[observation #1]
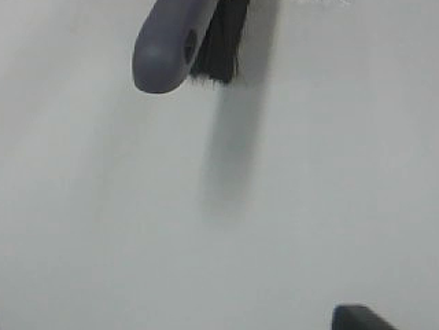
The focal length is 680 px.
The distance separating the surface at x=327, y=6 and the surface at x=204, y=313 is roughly 11.6 inches.
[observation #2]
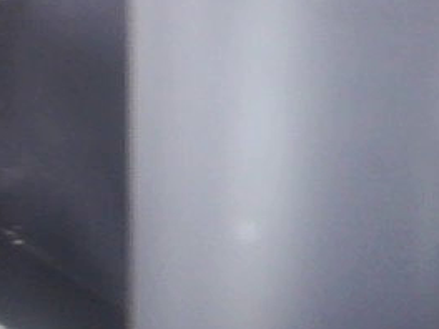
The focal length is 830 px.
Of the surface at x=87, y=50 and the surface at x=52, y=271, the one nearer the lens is the surface at x=87, y=50.
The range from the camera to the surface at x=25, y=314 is 7.7 inches.
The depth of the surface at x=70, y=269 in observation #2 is 7.8 inches.
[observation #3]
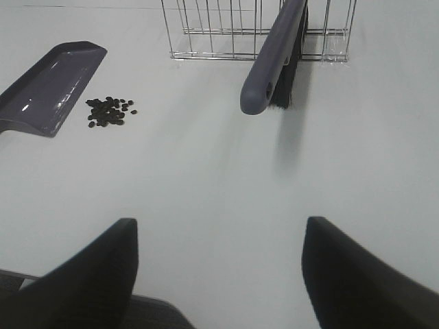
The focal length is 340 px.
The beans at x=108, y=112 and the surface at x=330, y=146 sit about 12.8 inches from each other.
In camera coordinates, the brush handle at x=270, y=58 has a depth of 14.2 inches.
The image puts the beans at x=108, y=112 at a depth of 20.6 inches.
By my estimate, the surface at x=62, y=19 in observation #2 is 6.4 inches from the camera.
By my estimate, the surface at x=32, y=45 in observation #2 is 6.7 inches from the camera.
